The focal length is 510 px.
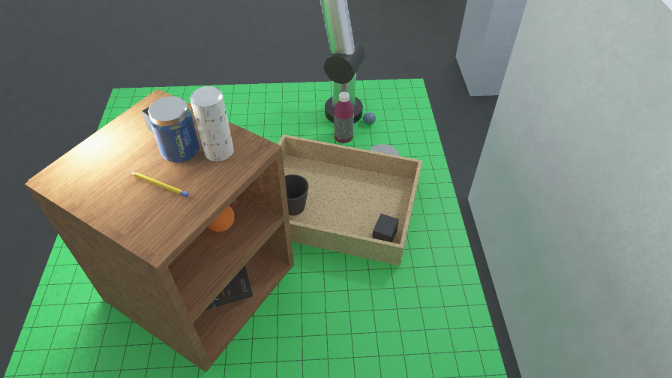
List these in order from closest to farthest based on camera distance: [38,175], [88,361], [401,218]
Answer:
1. [38,175]
2. [88,361]
3. [401,218]

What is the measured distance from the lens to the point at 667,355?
998 mm

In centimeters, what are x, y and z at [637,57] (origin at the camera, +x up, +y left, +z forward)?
(27.2, -62.3, 105.3)

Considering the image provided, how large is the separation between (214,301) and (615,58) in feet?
3.41

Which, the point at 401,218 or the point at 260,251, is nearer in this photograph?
the point at 260,251

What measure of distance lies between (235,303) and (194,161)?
39.0 centimetres

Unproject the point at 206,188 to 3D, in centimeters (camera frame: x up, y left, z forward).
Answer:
(0.1, 22.3, 88.0)

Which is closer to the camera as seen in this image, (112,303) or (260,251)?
(112,303)

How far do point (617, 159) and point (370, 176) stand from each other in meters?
0.61

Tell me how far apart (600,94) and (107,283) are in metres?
1.17

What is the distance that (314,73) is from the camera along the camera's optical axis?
2.89 meters

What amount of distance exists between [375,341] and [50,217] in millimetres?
697

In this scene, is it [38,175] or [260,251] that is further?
[260,251]

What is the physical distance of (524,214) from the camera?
1.66 metres

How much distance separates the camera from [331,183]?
1425 mm

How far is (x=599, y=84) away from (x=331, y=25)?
0.68m

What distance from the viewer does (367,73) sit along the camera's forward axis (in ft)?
9.47

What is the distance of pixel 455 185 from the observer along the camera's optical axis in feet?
7.62

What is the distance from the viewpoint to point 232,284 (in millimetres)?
1161

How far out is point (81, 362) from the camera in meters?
1.08

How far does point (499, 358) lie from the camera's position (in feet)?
3.58

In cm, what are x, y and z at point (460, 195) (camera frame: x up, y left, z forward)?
(-2.9, -55.6, 228.4)

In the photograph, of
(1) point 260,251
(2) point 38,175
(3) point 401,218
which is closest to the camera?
(2) point 38,175
